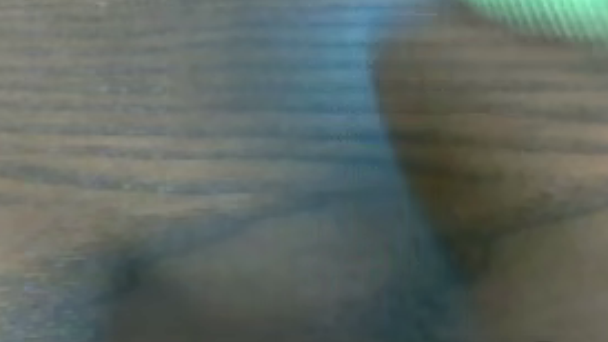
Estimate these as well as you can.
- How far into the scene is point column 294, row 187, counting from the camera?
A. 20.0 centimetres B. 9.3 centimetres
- A
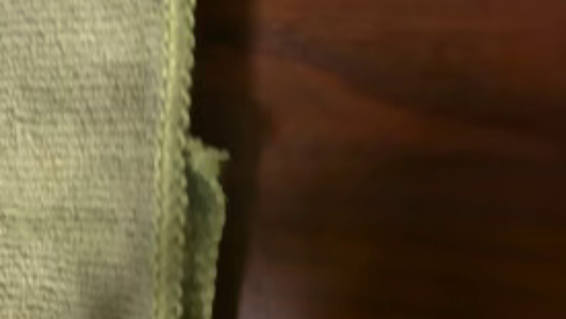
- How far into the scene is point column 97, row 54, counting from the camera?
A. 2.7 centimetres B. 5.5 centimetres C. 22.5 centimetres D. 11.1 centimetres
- D
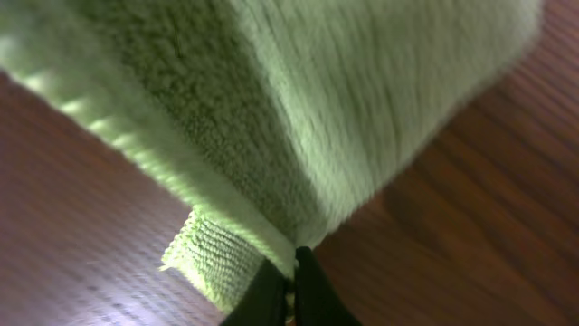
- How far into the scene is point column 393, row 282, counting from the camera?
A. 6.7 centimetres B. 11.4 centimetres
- B
